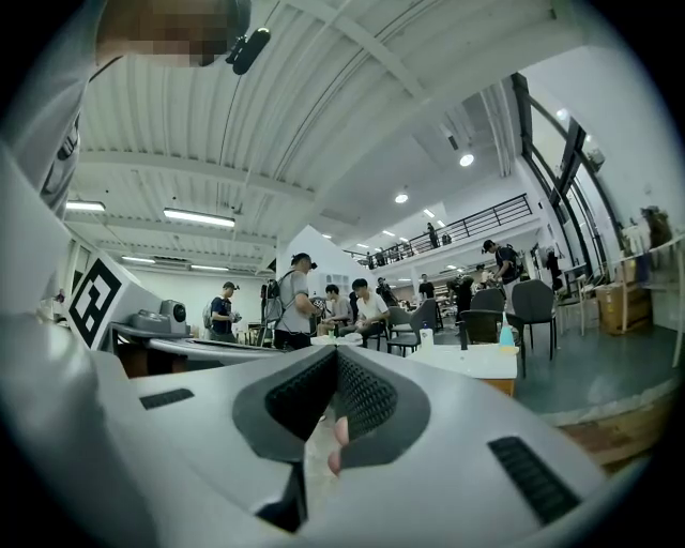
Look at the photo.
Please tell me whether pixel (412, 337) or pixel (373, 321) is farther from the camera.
Pixel (373, 321).
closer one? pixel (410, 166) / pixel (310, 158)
Pixel (310, 158).
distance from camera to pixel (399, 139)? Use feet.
Approximately 4.3 feet.
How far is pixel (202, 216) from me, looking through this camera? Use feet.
Approximately 6.4 feet.
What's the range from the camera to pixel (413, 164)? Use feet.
Approximately 16.4 feet.
